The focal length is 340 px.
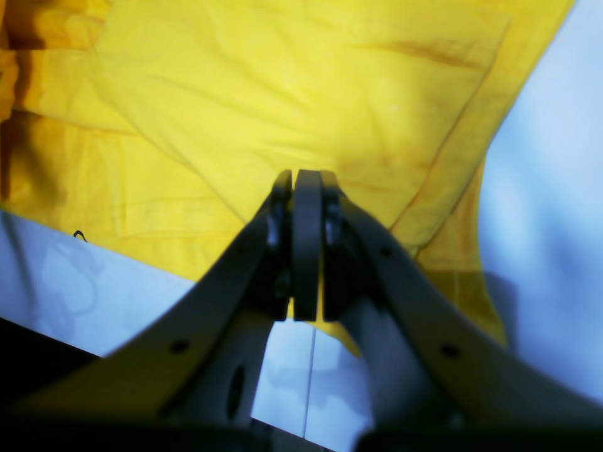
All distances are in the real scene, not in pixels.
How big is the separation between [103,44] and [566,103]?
0.274 metres

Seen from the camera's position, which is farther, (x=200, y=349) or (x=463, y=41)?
(x=463, y=41)

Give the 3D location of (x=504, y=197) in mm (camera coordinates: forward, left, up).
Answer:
(160, -96, 14)

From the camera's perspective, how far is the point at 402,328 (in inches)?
2.45

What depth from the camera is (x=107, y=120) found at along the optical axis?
25.1 cm

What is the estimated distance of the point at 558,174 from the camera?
150mm

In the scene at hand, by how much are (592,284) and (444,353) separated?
0.455 ft

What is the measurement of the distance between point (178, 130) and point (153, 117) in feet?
0.070

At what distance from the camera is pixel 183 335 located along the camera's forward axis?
0.061m

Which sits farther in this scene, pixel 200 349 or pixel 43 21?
pixel 43 21

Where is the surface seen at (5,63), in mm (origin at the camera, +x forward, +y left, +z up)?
(263, 222, 122)

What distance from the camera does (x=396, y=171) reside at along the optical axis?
0.177 metres

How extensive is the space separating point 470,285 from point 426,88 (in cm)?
10.0

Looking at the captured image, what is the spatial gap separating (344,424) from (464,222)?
0.446 ft

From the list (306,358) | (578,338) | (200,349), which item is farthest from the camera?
(306,358)

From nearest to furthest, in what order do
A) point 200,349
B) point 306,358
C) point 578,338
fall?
point 200,349
point 578,338
point 306,358

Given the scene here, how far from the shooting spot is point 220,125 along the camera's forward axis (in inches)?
8.33

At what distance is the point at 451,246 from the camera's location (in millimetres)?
170

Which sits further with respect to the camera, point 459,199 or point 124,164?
point 124,164

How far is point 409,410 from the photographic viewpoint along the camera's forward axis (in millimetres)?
62

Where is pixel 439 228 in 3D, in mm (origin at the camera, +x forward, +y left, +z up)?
(171, -70, -1)

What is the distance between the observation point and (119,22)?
23.0cm

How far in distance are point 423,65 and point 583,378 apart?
0.544ft
